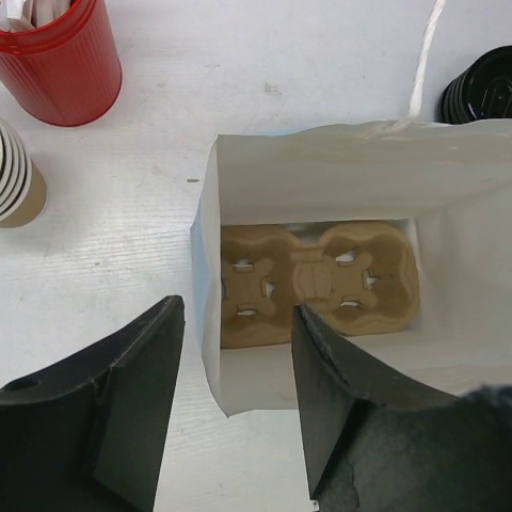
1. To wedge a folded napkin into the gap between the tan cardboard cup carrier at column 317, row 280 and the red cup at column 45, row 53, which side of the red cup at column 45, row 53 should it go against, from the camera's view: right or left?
Right.
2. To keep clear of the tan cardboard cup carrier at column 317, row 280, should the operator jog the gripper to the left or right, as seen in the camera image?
Left.
